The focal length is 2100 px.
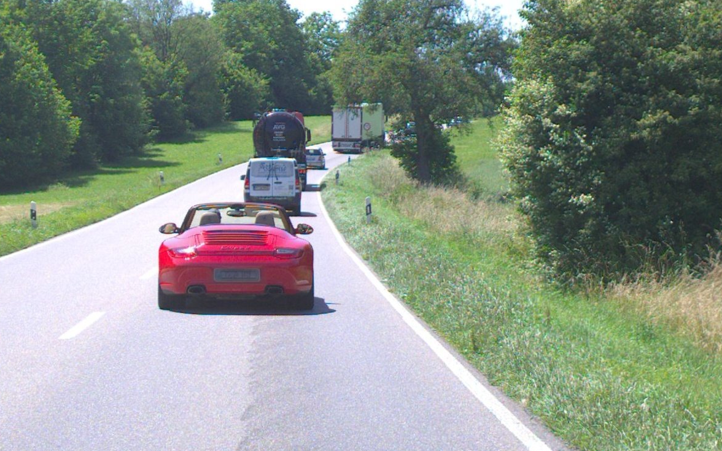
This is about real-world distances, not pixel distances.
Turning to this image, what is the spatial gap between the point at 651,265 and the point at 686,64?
3220mm

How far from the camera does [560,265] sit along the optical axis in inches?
1352

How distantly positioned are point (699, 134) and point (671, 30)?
5.80ft

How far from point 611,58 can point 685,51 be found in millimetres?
1256

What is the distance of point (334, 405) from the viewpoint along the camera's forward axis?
577 inches

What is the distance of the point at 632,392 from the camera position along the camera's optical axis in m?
13.7

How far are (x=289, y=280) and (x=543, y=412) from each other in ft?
30.6

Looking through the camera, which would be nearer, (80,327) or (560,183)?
(80,327)

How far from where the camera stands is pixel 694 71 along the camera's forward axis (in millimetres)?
33987

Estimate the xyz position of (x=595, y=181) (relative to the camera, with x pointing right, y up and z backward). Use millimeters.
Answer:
(3783, 695, -34039)

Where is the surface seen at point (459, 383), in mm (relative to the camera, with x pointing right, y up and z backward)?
(765, -1219, -16368)

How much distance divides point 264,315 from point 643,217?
11.4 meters

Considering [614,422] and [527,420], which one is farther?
[527,420]

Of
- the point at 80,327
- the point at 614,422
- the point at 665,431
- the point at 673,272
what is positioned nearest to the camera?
the point at 665,431

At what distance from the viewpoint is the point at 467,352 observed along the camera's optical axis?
62.4ft

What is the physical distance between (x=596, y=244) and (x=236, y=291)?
12163mm

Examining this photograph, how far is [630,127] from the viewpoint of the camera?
33899mm

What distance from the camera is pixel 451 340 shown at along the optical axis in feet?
67.8

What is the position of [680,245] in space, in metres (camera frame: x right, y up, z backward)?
(5.26, -0.33, -34.83)

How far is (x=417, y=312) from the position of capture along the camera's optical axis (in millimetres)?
24712

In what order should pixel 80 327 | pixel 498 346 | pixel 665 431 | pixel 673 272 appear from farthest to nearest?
pixel 673 272, pixel 80 327, pixel 498 346, pixel 665 431

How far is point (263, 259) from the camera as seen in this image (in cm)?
2339
